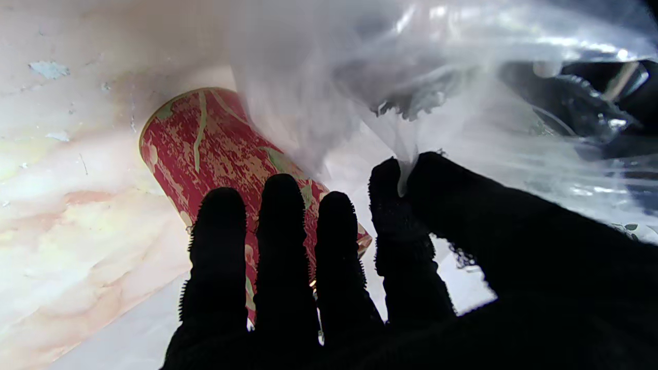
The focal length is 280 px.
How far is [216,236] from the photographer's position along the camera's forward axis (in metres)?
0.096

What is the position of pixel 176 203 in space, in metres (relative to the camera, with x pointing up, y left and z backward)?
(-0.013, 0.109, -0.204)

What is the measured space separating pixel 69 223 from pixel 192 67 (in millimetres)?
162

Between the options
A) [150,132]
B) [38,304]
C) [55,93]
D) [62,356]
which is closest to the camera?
[55,93]

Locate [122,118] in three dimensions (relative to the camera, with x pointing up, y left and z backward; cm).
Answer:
(4.7, 14.5, -20.0)

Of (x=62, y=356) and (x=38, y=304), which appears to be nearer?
(x=38, y=304)

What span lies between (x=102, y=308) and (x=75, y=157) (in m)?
0.250

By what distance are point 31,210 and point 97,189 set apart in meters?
0.039

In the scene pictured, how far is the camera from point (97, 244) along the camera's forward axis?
26.9cm

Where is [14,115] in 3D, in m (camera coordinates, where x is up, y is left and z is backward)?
(0.038, 0.174, -0.157)

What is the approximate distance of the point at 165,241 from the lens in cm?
33.9

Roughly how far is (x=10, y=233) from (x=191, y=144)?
146mm

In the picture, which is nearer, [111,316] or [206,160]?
[206,160]

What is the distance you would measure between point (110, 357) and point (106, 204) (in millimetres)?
266

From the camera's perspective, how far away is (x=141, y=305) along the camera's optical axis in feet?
1.331

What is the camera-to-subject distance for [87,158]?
0.204 meters

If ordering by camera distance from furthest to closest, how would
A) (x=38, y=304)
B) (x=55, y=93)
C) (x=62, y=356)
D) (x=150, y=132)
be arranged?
1. (x=62, y=356)
2. (x=38, y=304)
3. (x=150, y=132)
4. (x=55, y=93)

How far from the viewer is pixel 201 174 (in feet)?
0.627

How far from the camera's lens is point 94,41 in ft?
0.516

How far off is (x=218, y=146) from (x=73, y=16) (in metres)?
0.097

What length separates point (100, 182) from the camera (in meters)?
0.225

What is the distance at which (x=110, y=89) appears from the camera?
0.181 m
